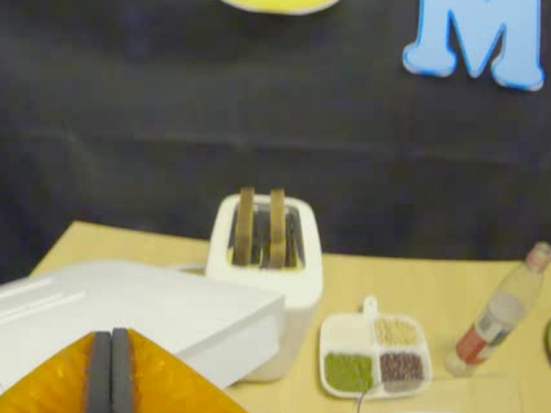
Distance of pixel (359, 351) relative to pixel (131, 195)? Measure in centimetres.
58.6 centimetres.
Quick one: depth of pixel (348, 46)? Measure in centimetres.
71.5 centimetres.
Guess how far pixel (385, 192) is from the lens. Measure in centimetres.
87.3 centimetres.
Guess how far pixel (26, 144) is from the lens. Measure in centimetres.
76.7 centimetres.
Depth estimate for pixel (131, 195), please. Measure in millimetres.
848 millimetres.
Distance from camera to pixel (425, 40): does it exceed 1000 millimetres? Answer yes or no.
No.
